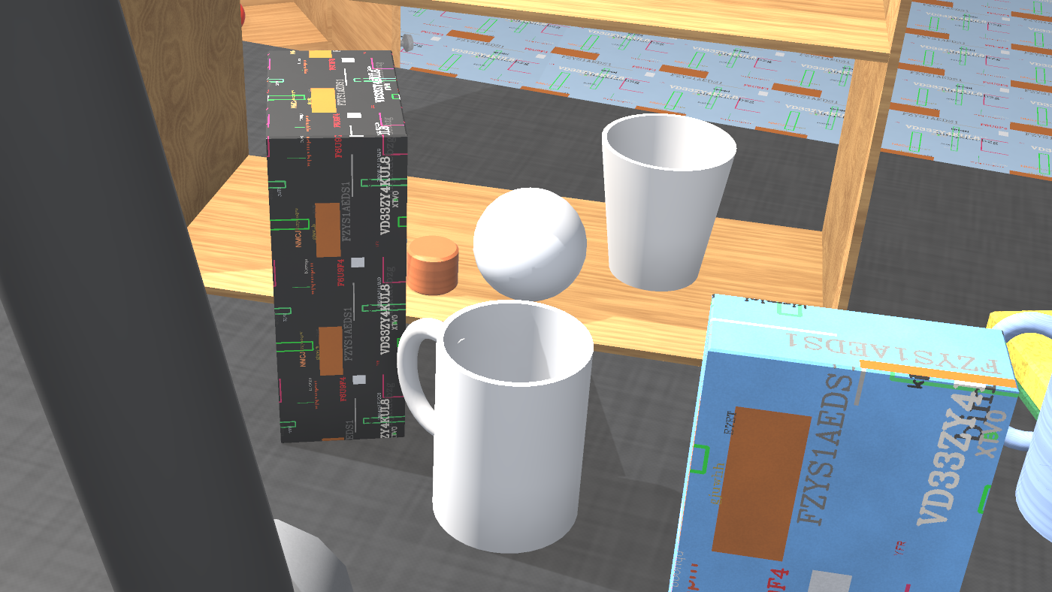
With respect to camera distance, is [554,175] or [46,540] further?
[554,175]

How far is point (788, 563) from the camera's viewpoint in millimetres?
496

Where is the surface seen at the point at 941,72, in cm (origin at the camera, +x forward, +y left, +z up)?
(360.0, -110.5, 59.4)

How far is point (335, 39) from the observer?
2.344 meters

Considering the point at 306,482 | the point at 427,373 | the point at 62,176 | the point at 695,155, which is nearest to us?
the point at 62,176

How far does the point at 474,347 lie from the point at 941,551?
0.794 ft

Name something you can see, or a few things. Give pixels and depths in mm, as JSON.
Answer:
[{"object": "cylinder", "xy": [432, 265], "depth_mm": 792}, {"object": "box", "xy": [337, 241], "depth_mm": 628}]

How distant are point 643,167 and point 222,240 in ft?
0.888

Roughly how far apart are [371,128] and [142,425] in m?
0.285

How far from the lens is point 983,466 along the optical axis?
461 mm

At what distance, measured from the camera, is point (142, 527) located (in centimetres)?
36.3

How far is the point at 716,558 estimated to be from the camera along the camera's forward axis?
500mm

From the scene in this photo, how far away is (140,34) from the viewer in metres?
0.751

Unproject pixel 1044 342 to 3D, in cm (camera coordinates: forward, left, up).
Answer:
(75.9, -29.1, -2.6)

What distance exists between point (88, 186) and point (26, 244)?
21 mm

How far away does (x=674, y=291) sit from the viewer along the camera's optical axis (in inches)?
32.41

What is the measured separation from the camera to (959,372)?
45.1 centimetres

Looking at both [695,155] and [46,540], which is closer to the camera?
[46,540]
